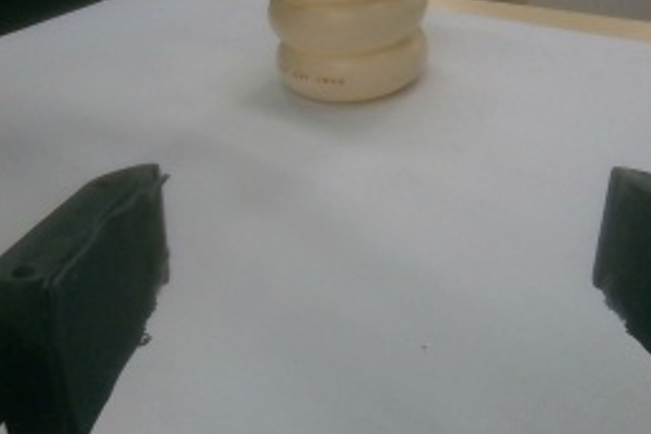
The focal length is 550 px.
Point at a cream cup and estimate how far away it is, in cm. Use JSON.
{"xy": [346, 6], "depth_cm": 31.6}
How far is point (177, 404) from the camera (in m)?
0.187
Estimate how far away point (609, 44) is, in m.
0.386
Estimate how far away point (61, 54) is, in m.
0.479
